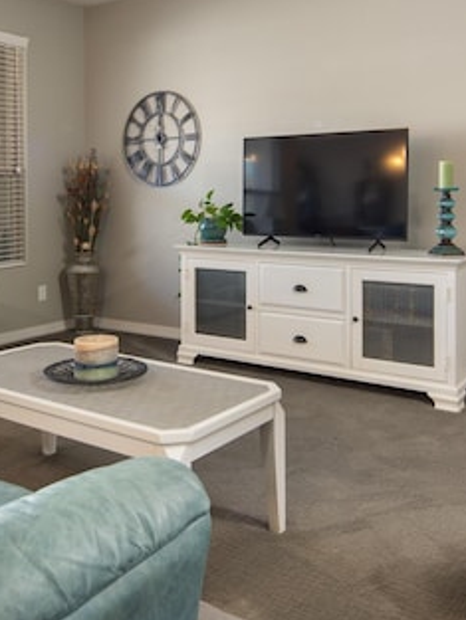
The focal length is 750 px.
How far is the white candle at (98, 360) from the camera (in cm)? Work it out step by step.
Edges: (95, 333), (95, 381)
True size ≈ 15.6 cm
Apparent size = 381 − 333 = 48 px
Distance from the camera = focal length × true size ÷ apparent size = 750 × 15.6 ÷ 48 = 243.8 cm
